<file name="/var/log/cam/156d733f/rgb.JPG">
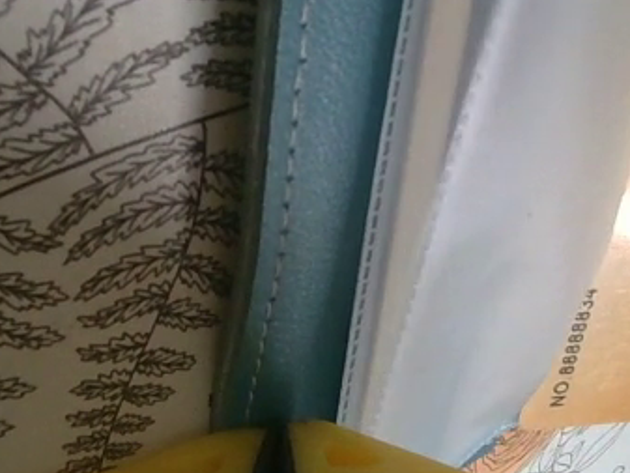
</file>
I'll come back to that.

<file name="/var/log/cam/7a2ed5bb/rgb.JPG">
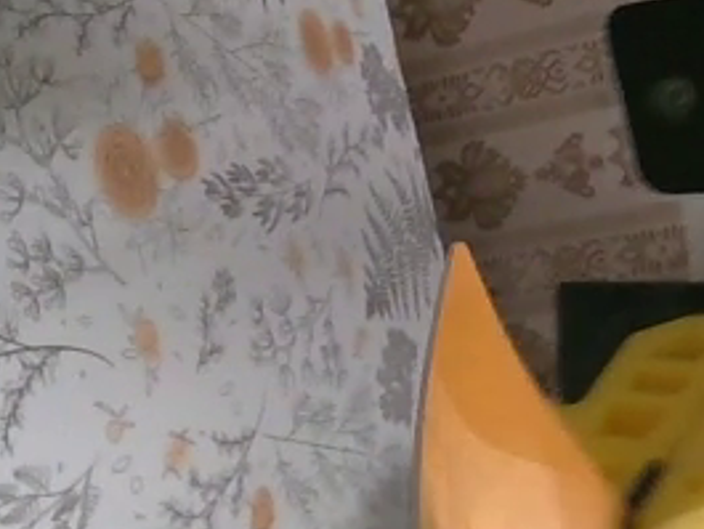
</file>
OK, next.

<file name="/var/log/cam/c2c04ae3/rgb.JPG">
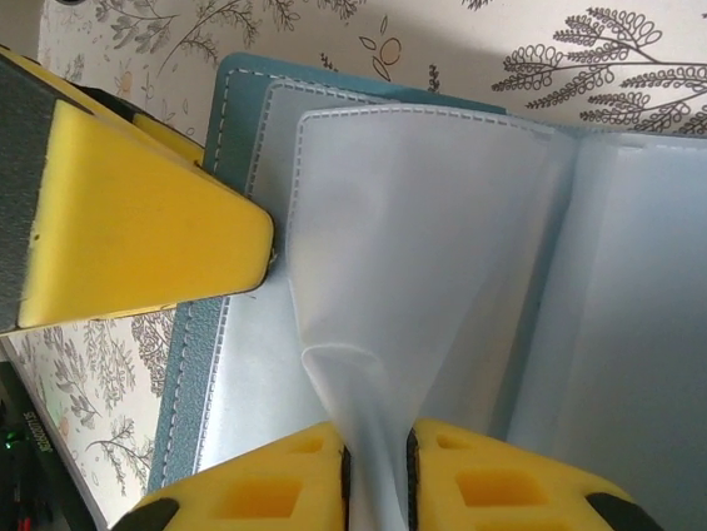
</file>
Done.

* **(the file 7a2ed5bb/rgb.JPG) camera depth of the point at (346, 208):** 601 mm
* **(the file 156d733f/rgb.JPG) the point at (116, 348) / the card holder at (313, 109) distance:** 32 mm
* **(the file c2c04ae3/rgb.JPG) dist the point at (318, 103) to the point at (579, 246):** 56 mm
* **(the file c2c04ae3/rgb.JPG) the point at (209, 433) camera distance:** 108 mm
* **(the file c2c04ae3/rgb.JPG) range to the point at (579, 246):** 89 mm
